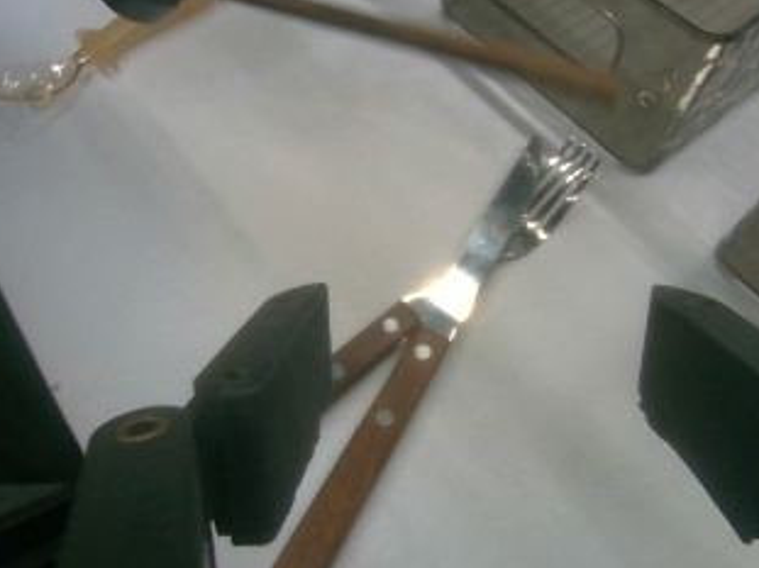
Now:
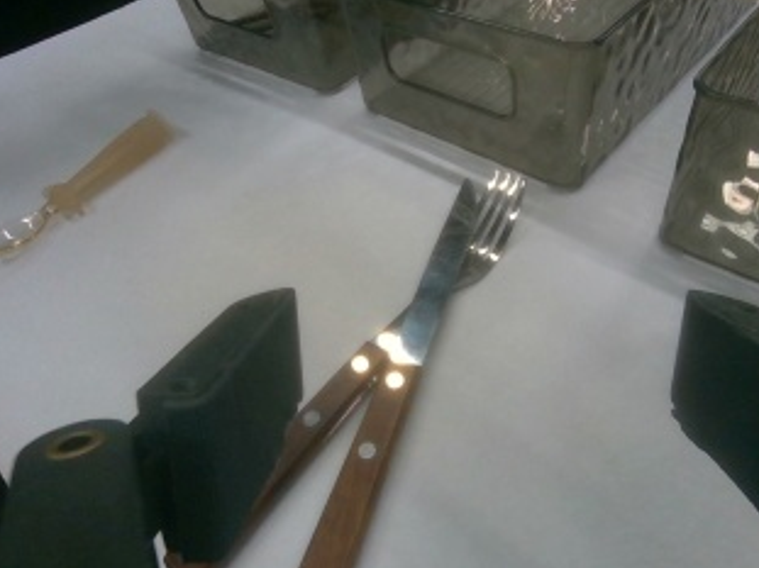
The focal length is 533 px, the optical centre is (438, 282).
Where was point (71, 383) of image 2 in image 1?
[102, 271]
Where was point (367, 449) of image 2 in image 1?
[385, 416]
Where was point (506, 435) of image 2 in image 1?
[517, 426]
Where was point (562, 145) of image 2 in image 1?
[649, 129]
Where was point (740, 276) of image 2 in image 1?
out of view
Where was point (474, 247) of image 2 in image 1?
[525, 218]
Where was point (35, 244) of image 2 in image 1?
[66, 96]
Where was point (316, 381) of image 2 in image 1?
[344, 331]
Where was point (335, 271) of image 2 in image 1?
[379, 208]
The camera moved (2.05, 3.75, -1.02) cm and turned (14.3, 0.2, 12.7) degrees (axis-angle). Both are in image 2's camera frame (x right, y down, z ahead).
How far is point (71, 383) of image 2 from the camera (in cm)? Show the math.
In image 1: (102, 271)
Lens distortion: small
Corrected for the turn = (102, 271) rotated by (-14.3, -0.2, -12.7) degrees = (106, 485)
Disparity in y = 485 - 383 = 102 px
Pixels from centre = 485 - 282 = 203 px
Depth = (focal length * move down - pixels from centre * move ahead) / disparity = (533 * 3.75 - 203 * (-1.02)) / 102 = (1998.75 - (-207.06)) / 102 = 2205.81 / 102 = 21.6 cm
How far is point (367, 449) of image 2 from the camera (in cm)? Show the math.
In image 1: (385, 416)
Lens distortion: small
Corrected for the turn = (385, 416) rotated by (-14.3, -0.2, -12.7) degrees = (427, 579)
Disparity in y = 579 - 449 = 130 px
Pixels from centre = 579 - 282 = 297 px
Depth = (focal length * move down - pixels from centre * move ahead) / disparity = (533 * 3.75 - 297 * (-1.02)) / 130 = (1998.75 - (-302.94)) / 130 = 2301.69 / 130 = 17.7 cm
